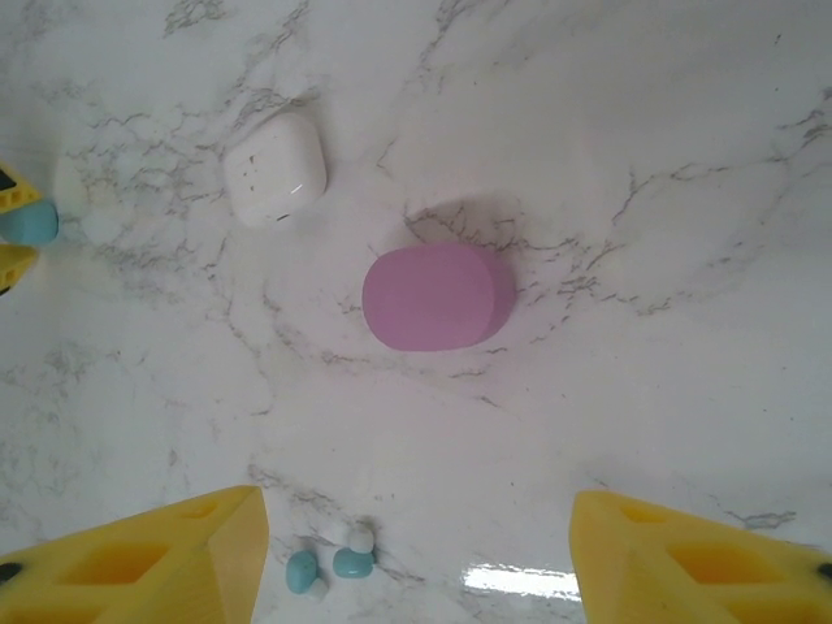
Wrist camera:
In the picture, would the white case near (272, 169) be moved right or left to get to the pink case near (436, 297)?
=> right
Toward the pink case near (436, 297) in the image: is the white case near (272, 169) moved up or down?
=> down
